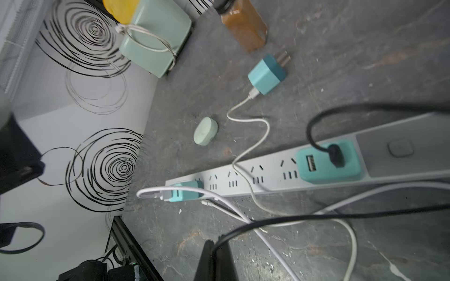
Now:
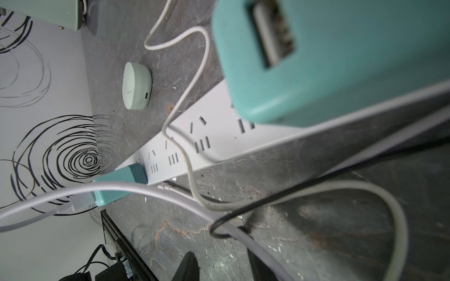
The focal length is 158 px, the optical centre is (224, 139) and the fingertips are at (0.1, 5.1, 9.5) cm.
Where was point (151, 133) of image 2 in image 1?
[205, 163]
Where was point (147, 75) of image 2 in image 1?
[216, 127]
